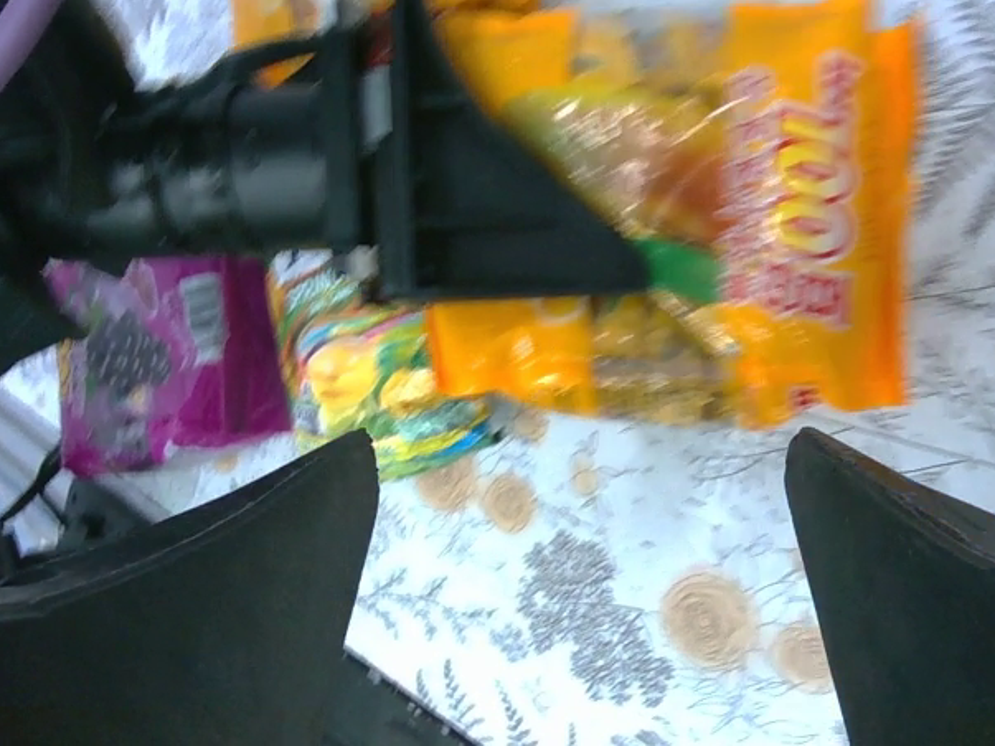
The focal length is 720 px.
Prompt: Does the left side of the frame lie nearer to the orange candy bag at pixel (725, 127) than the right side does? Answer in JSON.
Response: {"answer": "no"}

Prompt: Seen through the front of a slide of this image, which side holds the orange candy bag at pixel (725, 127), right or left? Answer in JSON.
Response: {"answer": "right"}

